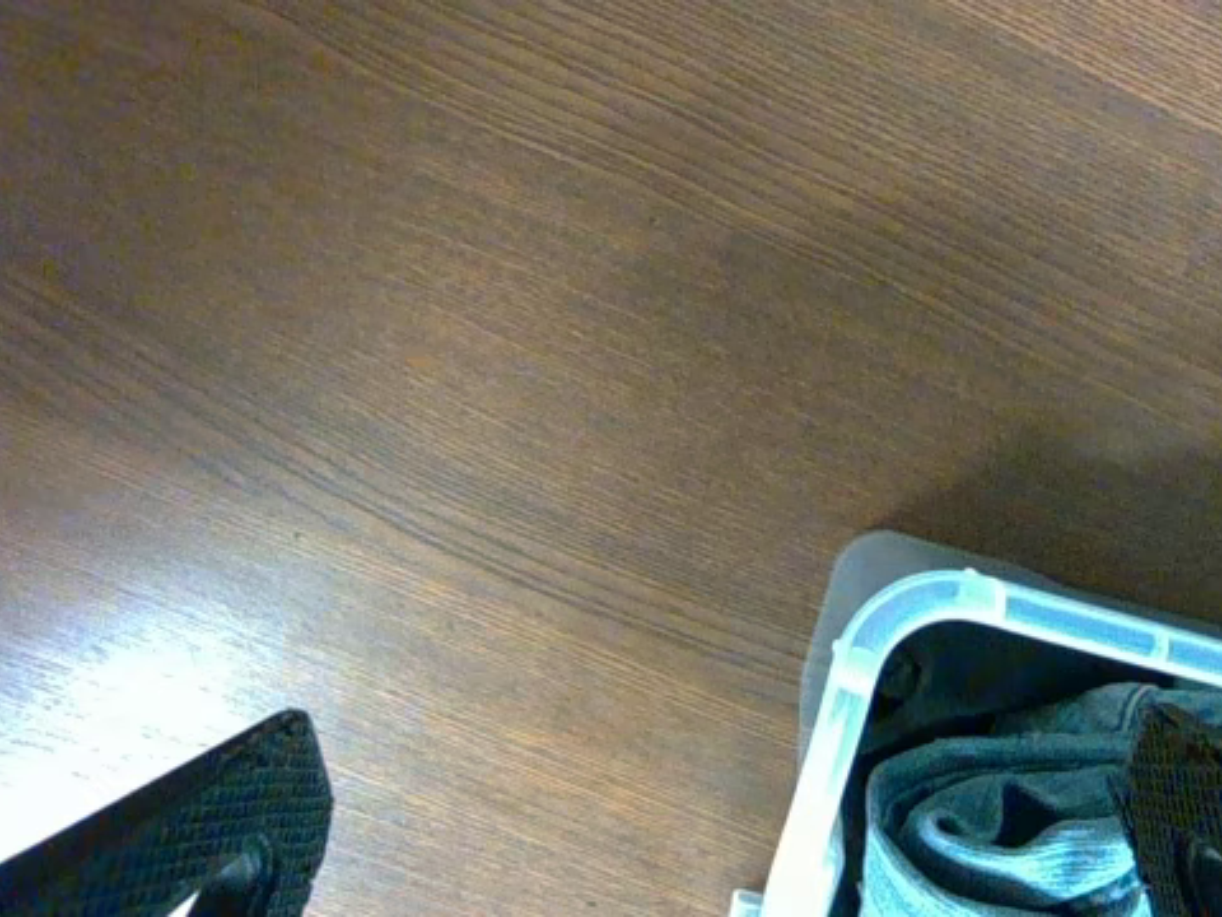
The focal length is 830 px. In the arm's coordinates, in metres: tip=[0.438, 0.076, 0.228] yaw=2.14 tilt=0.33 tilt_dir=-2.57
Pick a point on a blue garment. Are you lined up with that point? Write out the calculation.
Blue garment: pixel (994, 824)
Spot straight below the gripper: (732, 470)
Offset right in the image ≈ 0.069 m
Offset up in the image ≈ -0.074 m
Image right, in the arm's axes = (cos(yaw), sin(yaw)) = (cos(2.14), sin(2.14)) = (-0.539, 0.842)
Image up, in the arm's axes = (-sin(yaw), cos(yaw)) = (-0.842, -0.539)
Move = offset right · image right + offset up · image up = 0.069 · (-0.539, 0.842) + (-0.074) · (-0.842, -0.539) = (0.025, 0.098) m
Target = tip + move = (0.438, 0.076) + (0.025, 0.098) = (0.463, 0.174) m
Distance to move = √(0.025² + 0.098²) = 0.101 m
Lined up (within 0.02 m)? 0.101 ≥ 0.02, so no
